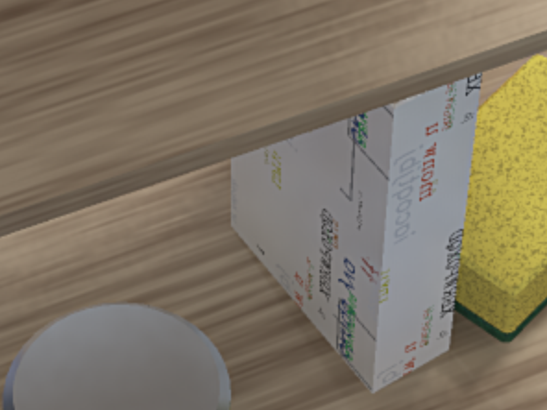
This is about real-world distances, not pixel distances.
est. distance the spot at (444, 154) to the spot at (533, 106) ... 149 mm.
distance from camera to the spot at (449, 237) ... 876 mm.
the spot at (45, 316) depth (from camera) ... 949 mm.
the spot at (533, 106) z-depth ... 972 mm.
the spot at (444, 154) camera range ... 832 mm.
the spot at (390, 115) z-depth ... 796 mm.
